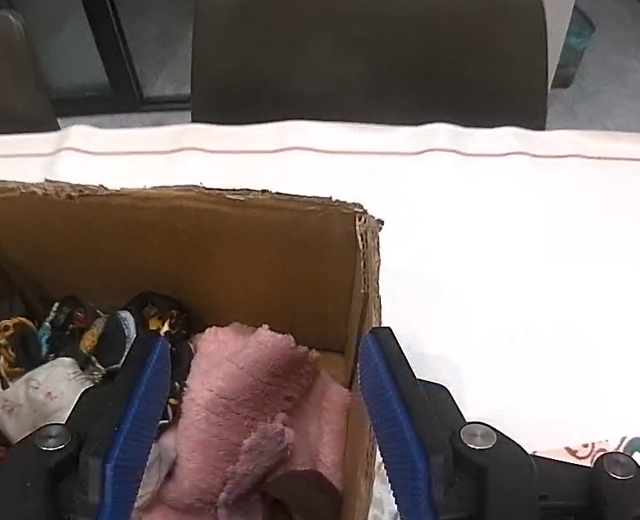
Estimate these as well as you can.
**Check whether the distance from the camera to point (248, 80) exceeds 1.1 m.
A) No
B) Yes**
A

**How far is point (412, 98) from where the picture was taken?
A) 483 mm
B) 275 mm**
A

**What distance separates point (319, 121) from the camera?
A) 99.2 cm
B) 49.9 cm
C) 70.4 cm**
B

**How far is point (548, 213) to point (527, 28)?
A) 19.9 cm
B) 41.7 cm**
A

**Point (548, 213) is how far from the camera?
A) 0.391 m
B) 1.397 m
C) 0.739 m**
A

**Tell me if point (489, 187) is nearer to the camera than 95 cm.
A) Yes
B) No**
A

